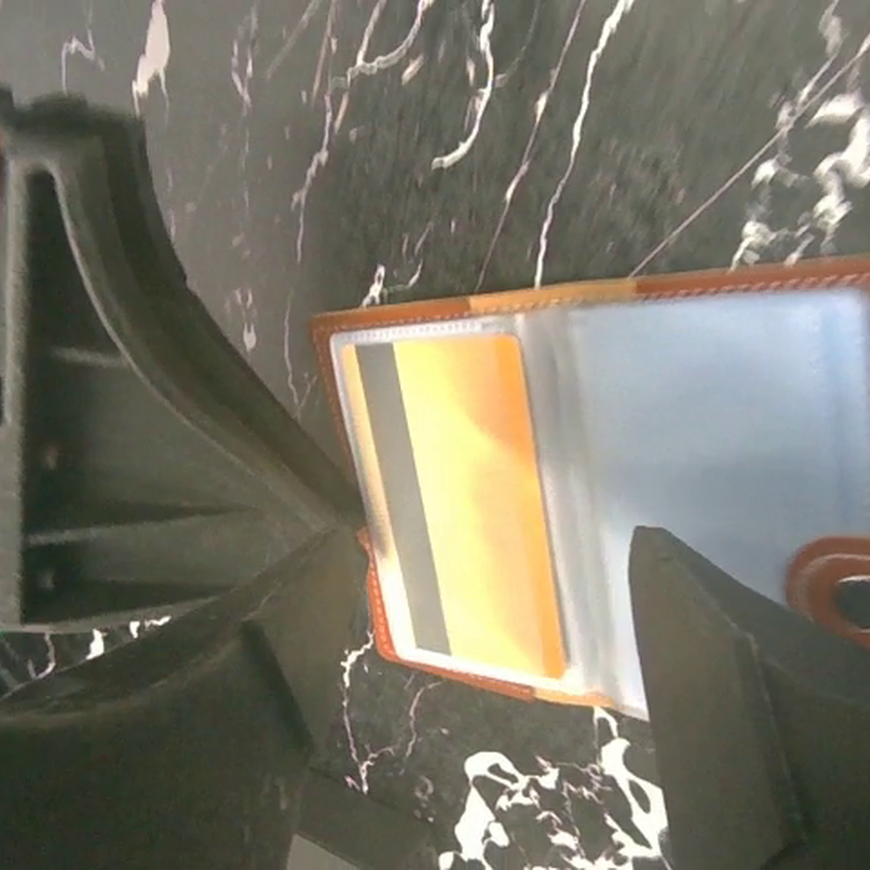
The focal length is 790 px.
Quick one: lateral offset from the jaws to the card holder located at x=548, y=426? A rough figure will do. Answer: Right: 19 mm
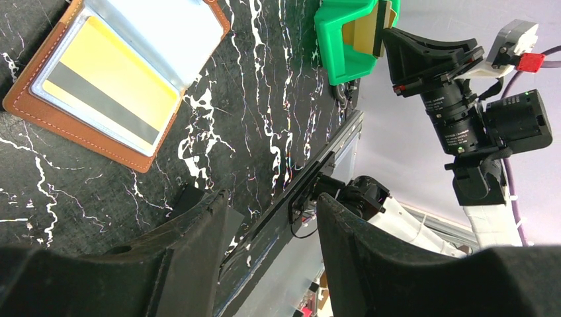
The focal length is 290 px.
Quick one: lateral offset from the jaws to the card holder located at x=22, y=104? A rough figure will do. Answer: Left: 138 mm
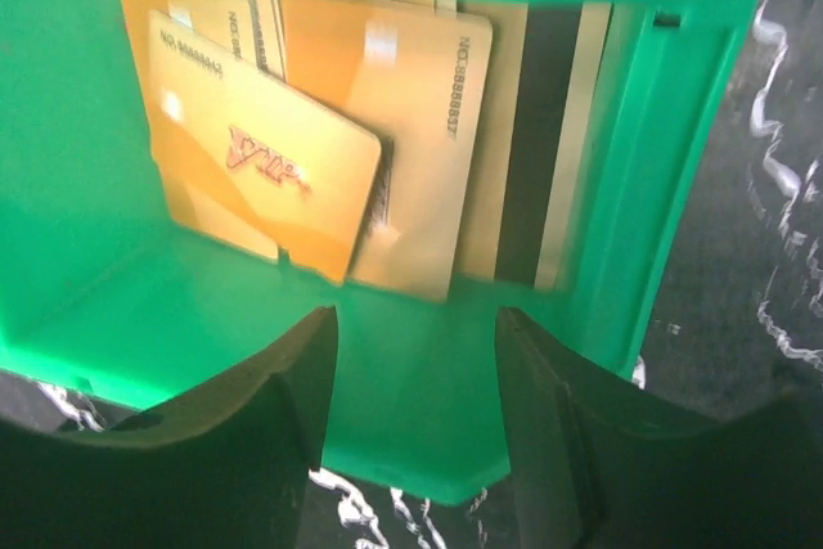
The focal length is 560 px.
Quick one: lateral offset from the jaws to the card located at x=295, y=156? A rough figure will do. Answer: Left: 29 mm
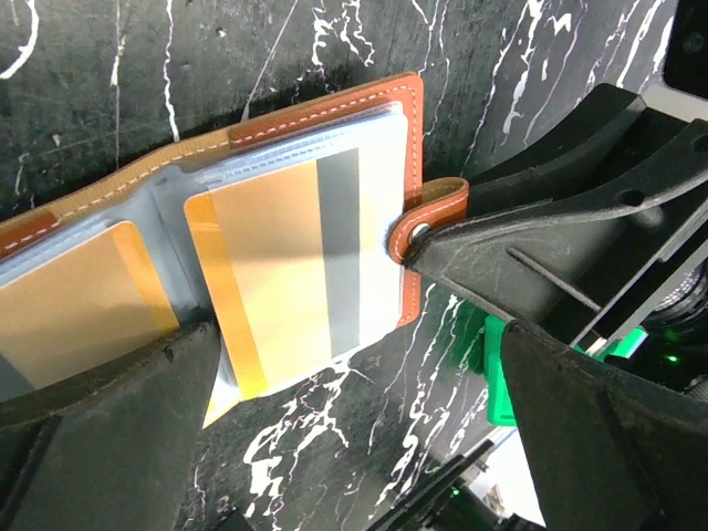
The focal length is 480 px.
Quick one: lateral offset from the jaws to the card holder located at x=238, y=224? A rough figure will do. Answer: Left: 29 mm
